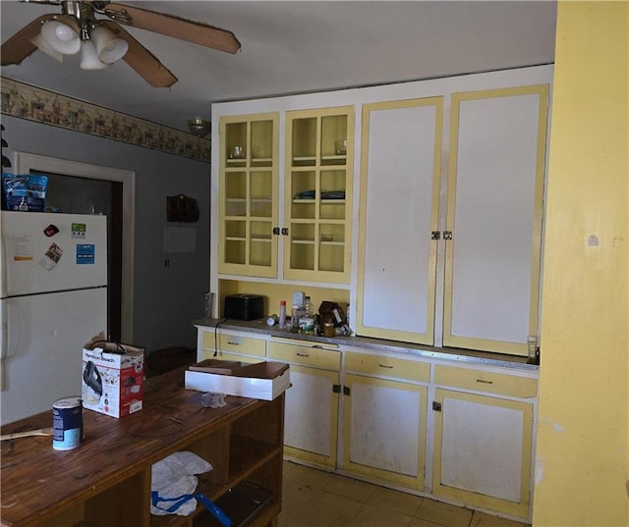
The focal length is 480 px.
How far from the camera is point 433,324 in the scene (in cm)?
278

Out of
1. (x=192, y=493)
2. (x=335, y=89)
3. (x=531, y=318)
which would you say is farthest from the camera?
(x=335, y=89)

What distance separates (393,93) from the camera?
2832mm

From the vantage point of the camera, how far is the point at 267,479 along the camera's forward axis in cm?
221

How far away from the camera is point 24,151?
3.11 m

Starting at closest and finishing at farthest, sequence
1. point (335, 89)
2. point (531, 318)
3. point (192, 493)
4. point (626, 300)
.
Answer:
point (626, 300) < point (192, 493) < point (531, 318) < point (335, 89)

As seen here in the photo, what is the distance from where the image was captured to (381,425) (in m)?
2.88

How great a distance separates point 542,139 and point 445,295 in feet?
3.18

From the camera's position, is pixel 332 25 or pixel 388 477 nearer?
pixel 332 25

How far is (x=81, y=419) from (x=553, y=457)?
1.27 metres

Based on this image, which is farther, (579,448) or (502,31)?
(502,31)

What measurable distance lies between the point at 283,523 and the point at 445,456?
0.97 metres

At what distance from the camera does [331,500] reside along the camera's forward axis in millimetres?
2736

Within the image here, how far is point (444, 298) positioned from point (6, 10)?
8.28 ft

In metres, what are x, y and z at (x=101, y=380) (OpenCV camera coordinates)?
(-0.72, 0.40, 1.63)

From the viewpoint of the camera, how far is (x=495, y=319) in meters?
2.63

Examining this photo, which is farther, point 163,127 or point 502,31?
point 163,127

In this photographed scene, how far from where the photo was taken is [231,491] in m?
2.14

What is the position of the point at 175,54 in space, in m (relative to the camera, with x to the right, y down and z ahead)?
(-0.72, -1.09, 2.49)

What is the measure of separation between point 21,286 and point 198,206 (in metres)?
2.33

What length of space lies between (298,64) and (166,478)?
6.85ft

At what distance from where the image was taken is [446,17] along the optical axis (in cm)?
199

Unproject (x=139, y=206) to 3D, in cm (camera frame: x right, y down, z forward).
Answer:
(-149, -48, 407)
